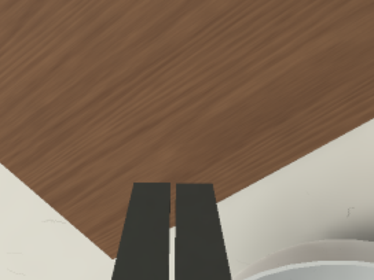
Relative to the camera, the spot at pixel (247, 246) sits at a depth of 424 millimetres.
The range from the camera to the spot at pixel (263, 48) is 339 millimetres.
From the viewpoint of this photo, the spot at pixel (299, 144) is 370 millimetres away.
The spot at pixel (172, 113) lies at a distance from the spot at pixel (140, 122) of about 19 millimetres.
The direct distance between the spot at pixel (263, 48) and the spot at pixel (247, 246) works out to 137 millimetres.
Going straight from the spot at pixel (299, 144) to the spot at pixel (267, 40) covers 64 millimetres.
